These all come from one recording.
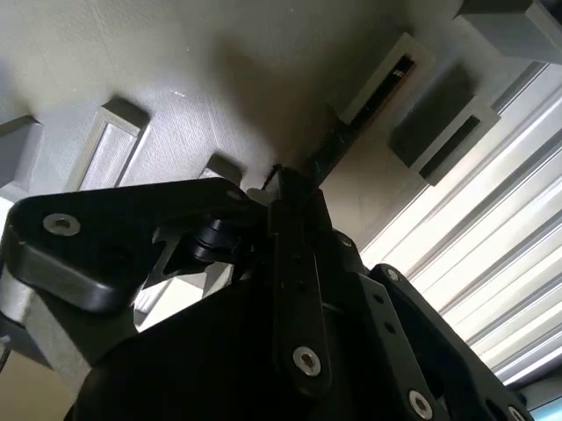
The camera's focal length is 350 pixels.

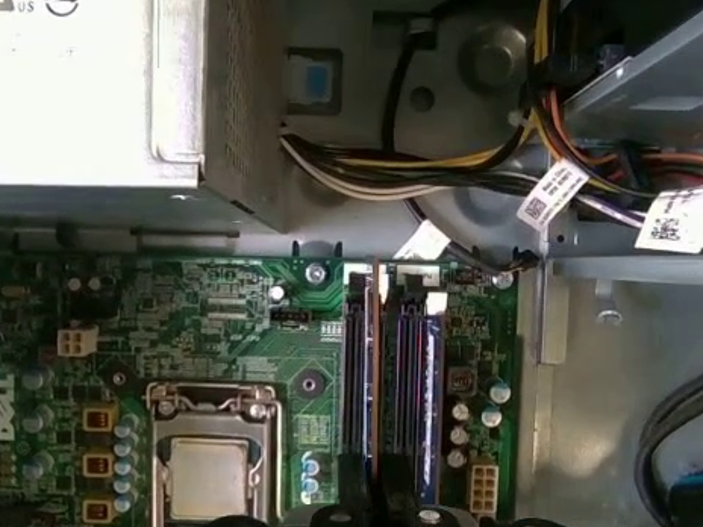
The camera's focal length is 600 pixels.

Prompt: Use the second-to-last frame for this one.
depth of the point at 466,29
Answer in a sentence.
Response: That's 0.134 m.

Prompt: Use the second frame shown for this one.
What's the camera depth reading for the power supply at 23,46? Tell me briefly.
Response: Roughly 0.089 m from the viewpoint.

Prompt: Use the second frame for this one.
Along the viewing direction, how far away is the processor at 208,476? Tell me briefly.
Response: Depth: 0.226 m.

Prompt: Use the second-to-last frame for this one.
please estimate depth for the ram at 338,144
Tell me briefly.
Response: Depth: 0.138 m.

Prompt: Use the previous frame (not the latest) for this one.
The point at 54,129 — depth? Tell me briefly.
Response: About 0.148 m.

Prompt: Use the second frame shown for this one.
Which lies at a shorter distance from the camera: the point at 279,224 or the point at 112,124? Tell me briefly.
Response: Should be the point at 112,124.

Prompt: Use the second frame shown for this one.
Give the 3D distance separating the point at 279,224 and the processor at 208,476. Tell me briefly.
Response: Estimated: 0.102 m.

